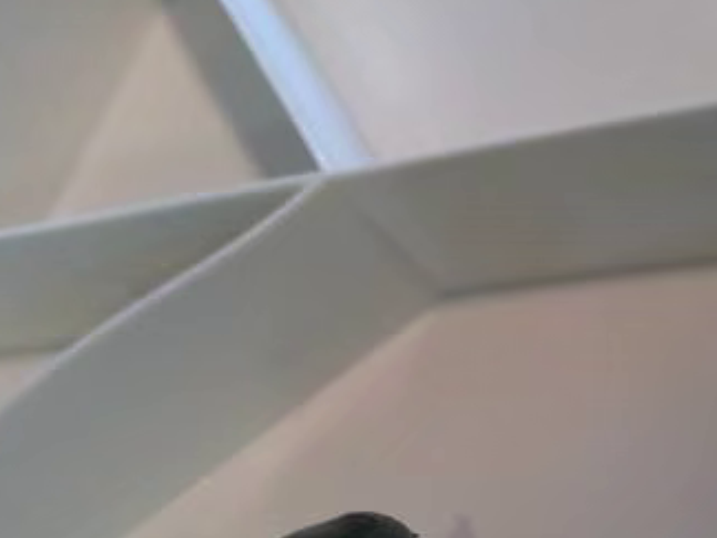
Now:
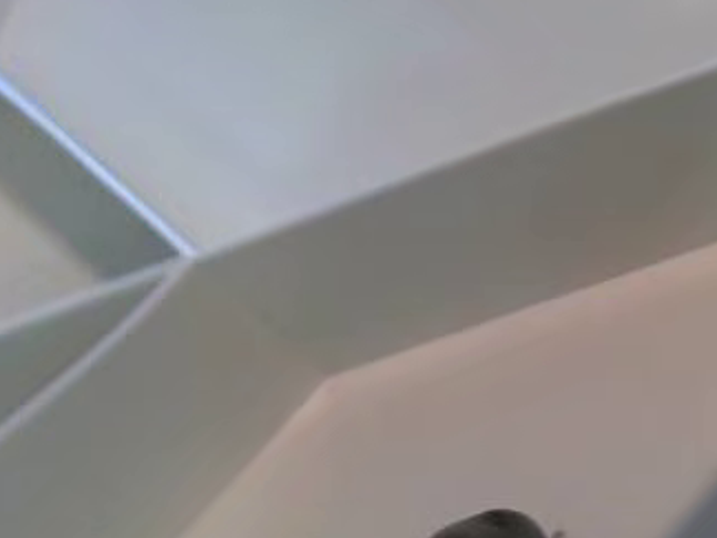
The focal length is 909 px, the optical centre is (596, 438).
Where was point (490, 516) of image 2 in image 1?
on the gripper
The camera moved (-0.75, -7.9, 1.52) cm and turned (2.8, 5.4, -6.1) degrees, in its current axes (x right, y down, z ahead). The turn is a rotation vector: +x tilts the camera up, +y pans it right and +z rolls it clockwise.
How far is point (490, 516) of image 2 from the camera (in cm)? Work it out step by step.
In image 1: it moves with the camera, so can't triangulate
Depth ≈ 9.0 cm
